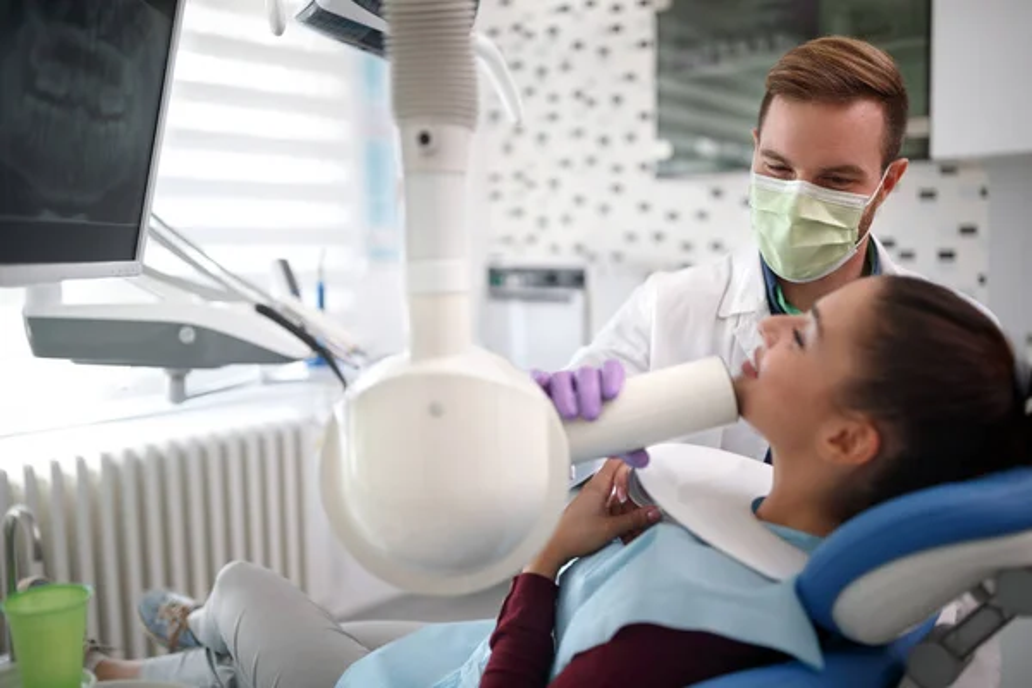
Operator: To pick up the shoe at pixel (167, 620), how wide is it across?
Robot: about 0.10m
Operator: Compute the norm of the vector from the shoe at pixel (167, 620) to the green surgical mask at pixel (805, 226).
Robot: about 1.06m
Operator: which one closer to camera, the shoe at pixel (167, 620) or the green surgical mask at pixel (805, 226)?
Robot: the green surgical mask
